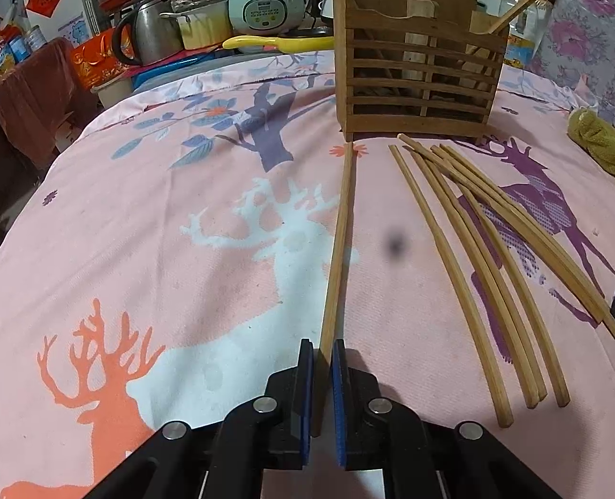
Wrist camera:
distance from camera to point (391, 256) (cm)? ~15.6 cm
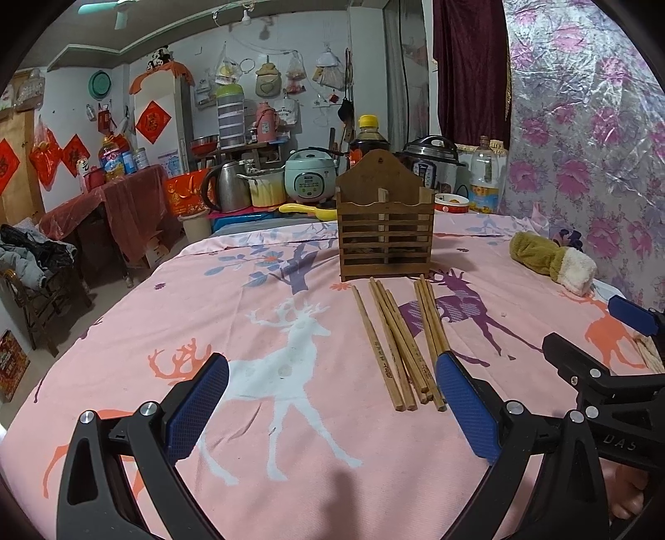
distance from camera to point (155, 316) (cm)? ~30.6 cm
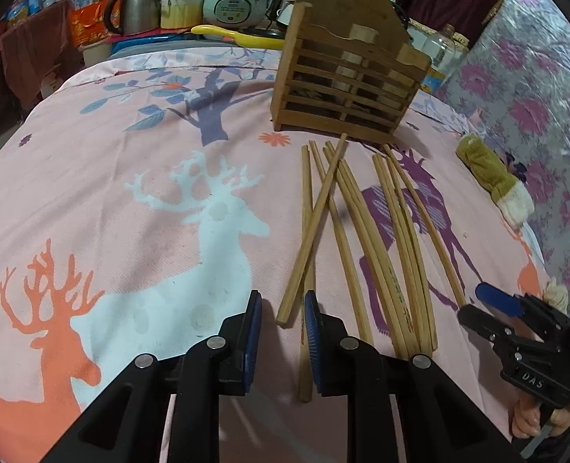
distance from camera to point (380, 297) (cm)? ~14.8 cm
